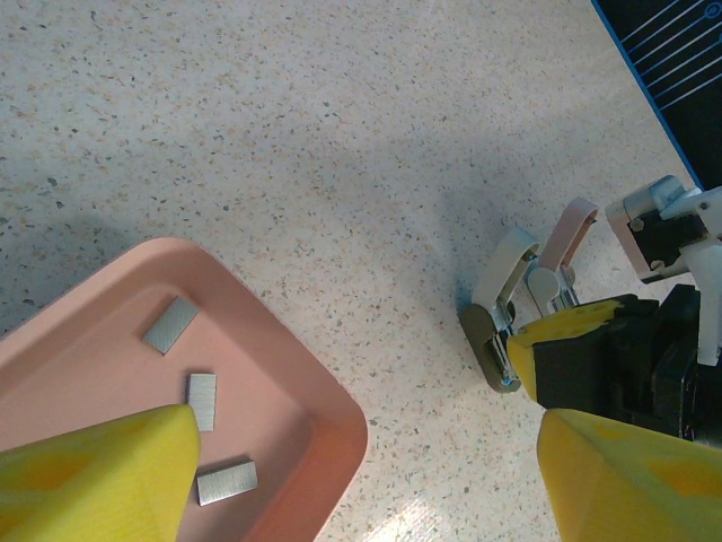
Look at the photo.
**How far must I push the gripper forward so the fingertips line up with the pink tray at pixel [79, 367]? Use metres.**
0.075 m

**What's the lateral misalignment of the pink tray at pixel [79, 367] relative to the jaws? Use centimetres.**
12.1 cm to the left

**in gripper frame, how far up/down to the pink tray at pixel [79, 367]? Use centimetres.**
4.7 cm down

